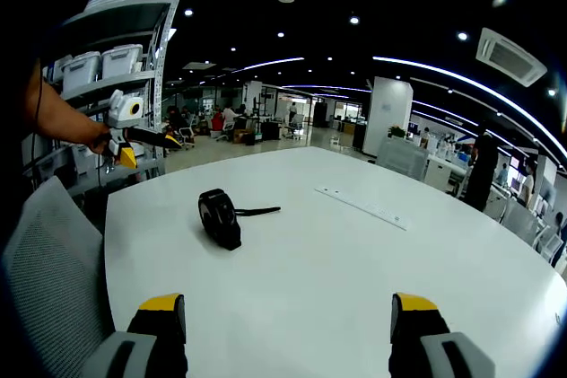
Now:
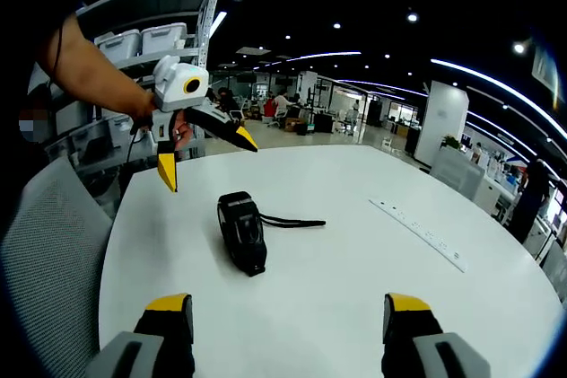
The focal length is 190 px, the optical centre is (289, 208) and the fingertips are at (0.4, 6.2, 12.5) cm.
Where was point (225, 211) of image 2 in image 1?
[207, 203]
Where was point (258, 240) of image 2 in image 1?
[233, 221]
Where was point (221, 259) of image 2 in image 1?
[205, 243]
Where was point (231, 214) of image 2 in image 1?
[211, 204]
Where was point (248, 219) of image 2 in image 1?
[226, 204]
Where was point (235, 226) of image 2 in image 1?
[216, 211]
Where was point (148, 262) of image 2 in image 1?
[145, 257]
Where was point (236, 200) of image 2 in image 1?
[214, 194]
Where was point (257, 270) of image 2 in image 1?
[236, 243]
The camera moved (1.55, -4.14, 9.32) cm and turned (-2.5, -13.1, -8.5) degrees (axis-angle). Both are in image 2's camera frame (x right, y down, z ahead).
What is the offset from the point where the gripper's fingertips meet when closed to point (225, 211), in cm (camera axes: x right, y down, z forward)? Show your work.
In image 1: (207, 203)
Lens distortion: too large to triangulate
Depth by eye: about 22.1 cm
Right of the camera: about -7.7 cm
Down from the camera: about 0.3 cm
Offset = (right, down, depth) - fingertips = (-7.7, 0.3, 22.1) - (0.4, 6.2, 12.5) = (-8.1, -5.9, 9.6) cm
Between the fingers? no
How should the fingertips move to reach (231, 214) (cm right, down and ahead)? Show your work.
In image 1: (211, 204)
Lens distortion: too large to triangulate
Depth by eye: about 21.6 cm
Right of the camera: about -6.8 cm
Down from the camera: about 0.6 cm
Offset = (right, down, depth) - fingertips = (-6.8, 0.6, 21.6) - (0.4, 6.2, 12.5) = (-7.2, -5.6, 9.1) cm
Between the fingers? no
